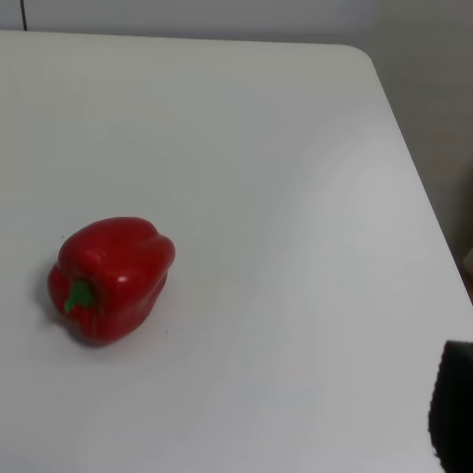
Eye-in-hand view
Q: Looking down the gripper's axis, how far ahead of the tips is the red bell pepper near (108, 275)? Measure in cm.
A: 23.2 cm
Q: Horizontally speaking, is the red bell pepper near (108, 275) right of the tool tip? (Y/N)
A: N
